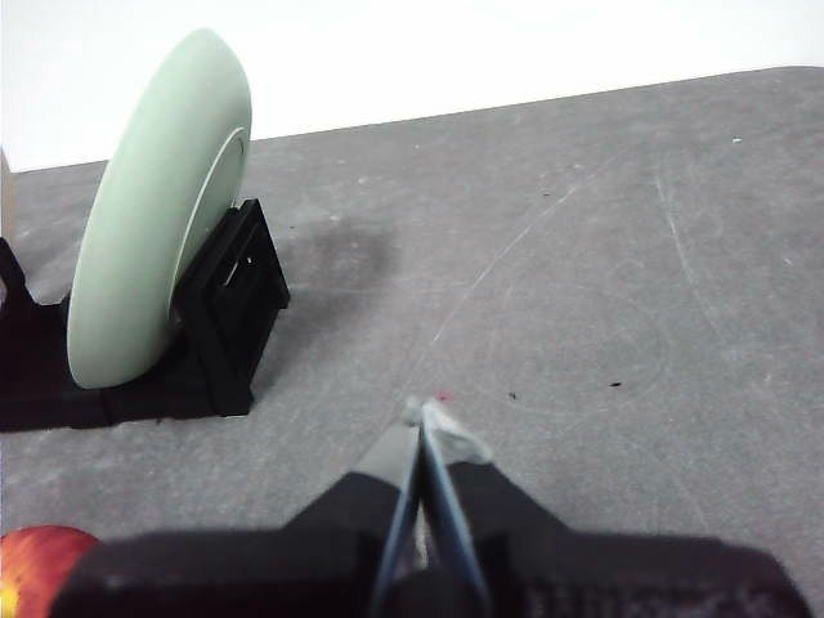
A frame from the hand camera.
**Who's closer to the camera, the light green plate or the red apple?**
the red apple

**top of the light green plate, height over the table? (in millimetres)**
approximately 177 mm

